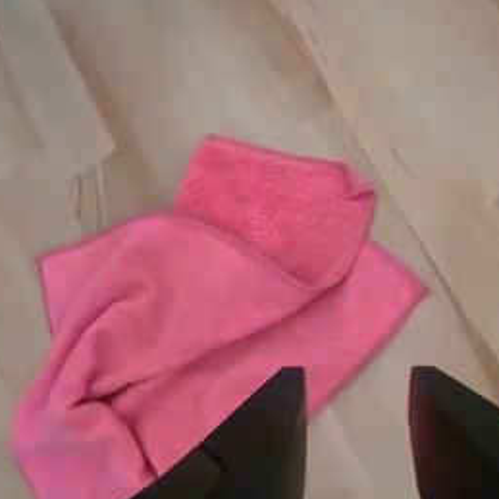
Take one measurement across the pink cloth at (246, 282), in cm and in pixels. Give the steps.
Actual size ~ 24.2 cm
Edges: (23, 399), (370, 218)
Size in the image = sqrt((370 - 23)**2 + (399 - 218)**2) = 391 px
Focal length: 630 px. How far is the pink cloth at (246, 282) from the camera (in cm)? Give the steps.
Distance = focal length * actual size / size in the image = 630 * 24.2 / 391 = 39.0 cm
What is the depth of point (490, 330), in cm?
34.7
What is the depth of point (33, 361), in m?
0.414
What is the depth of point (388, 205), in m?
0.371
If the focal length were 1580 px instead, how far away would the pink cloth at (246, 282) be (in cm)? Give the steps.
Distance = focal length * actual size / size in the image = 1580 * 24.2 / 391 = 97.8 cm
